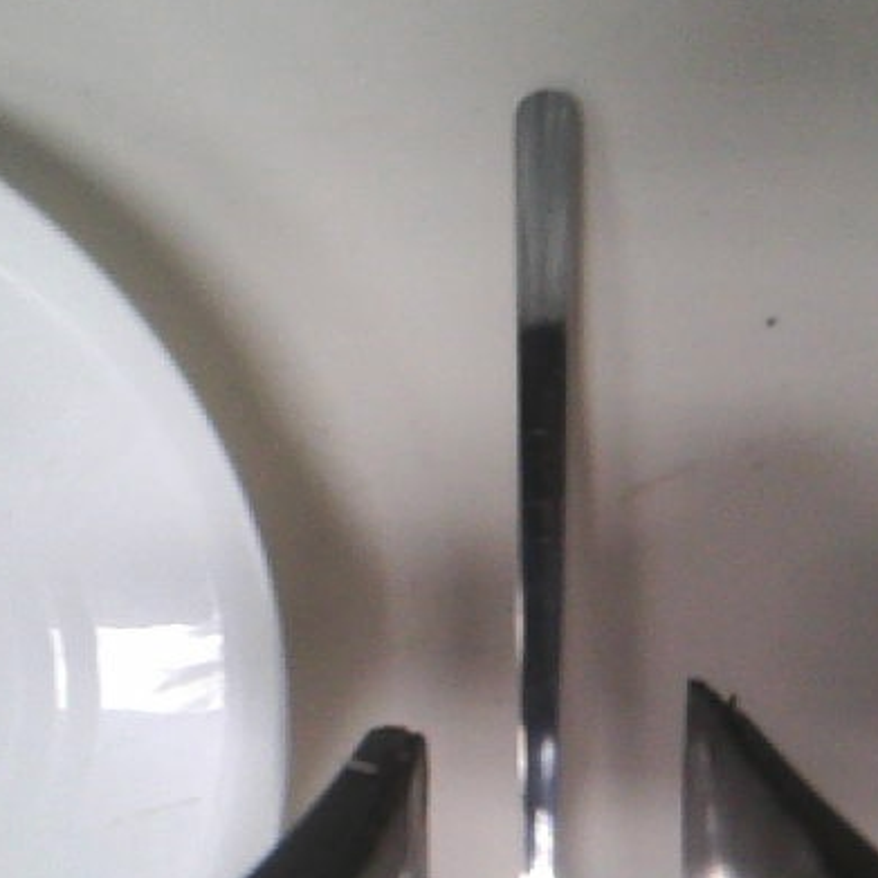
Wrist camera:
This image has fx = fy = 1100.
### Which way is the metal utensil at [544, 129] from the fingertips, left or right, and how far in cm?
0.3cm to the left.

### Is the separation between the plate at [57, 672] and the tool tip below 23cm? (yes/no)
Yes.

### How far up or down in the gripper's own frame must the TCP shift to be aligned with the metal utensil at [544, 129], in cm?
6.5cm up.

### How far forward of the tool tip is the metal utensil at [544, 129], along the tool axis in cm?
7.3cm.

